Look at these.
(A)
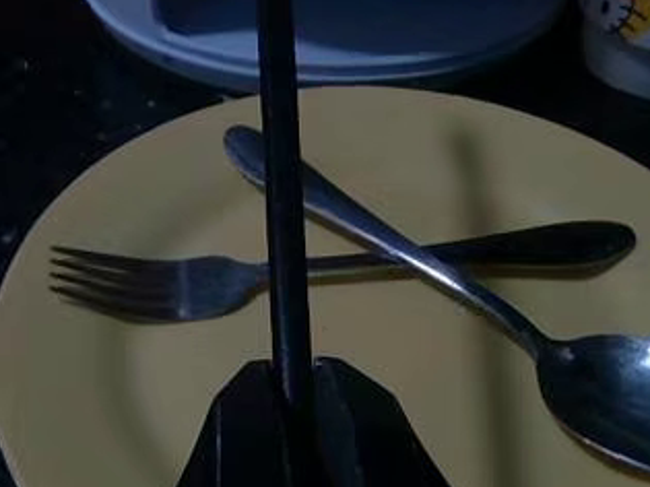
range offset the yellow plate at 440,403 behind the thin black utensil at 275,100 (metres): 0.106
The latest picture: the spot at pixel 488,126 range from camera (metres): 0.300
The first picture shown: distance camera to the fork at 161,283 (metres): 0.244
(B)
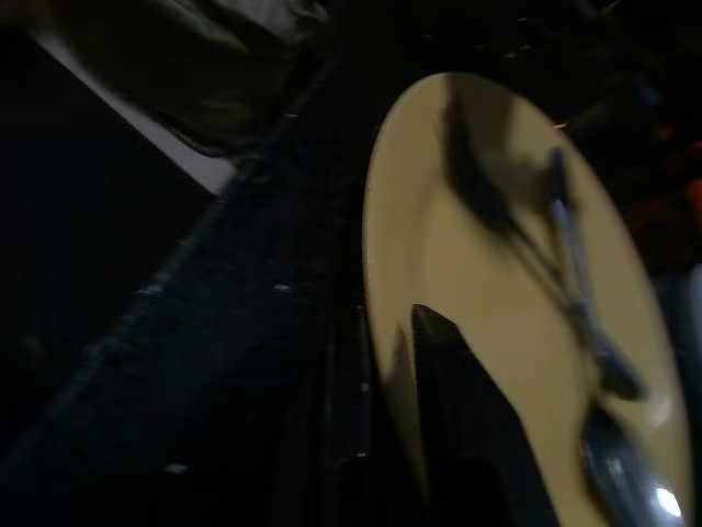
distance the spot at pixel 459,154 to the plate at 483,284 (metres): 0.053
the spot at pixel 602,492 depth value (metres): 0.151
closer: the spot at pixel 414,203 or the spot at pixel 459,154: spot at pixel 414,203
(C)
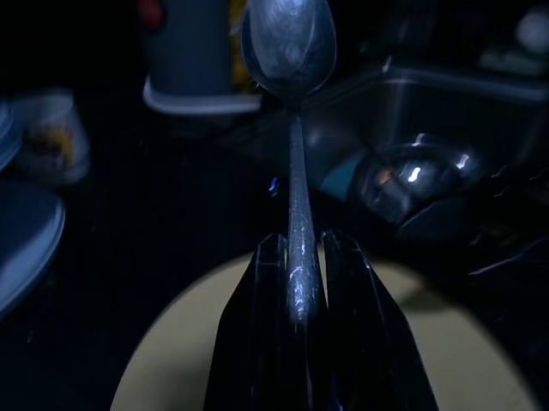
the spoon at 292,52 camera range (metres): 0.167
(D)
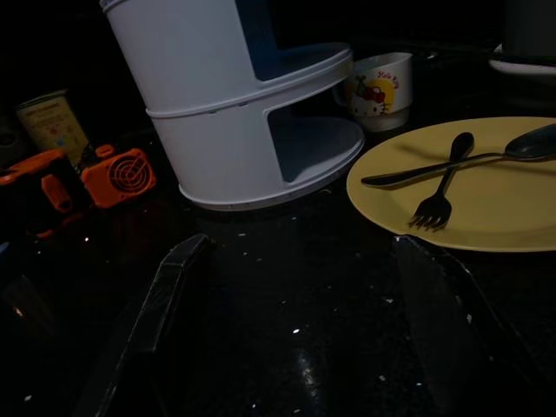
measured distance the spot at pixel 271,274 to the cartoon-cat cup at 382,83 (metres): 0.274
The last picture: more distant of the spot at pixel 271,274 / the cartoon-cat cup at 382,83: cartoon-cat cup at 382,83
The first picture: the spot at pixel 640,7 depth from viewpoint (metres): 0.324
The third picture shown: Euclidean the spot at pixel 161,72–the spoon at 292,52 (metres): 0.308
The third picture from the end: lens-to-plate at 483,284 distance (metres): 0.161
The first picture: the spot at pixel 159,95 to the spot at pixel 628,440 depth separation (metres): 0.130
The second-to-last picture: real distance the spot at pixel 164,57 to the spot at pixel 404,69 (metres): 0.523
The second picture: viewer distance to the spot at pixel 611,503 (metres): 0.150
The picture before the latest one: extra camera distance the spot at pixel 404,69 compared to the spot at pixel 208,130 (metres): 0.263
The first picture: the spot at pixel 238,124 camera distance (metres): 0.294
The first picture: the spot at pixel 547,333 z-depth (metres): 0.242
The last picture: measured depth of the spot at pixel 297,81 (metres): 0.308
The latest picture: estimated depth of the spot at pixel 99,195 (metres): 0.438
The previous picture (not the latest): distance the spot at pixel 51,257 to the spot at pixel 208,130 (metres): 0.248
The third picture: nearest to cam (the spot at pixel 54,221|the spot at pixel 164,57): spot at pixel 54,221
